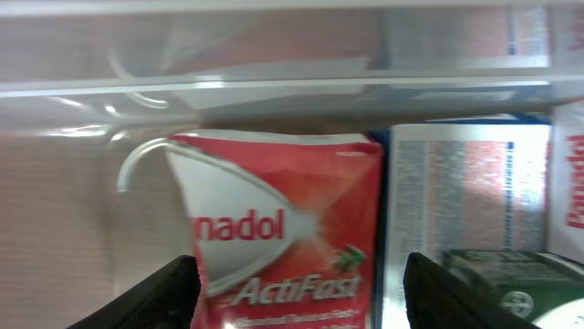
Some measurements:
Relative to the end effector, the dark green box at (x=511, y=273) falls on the right.
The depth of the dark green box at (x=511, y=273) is 3.3 inches.
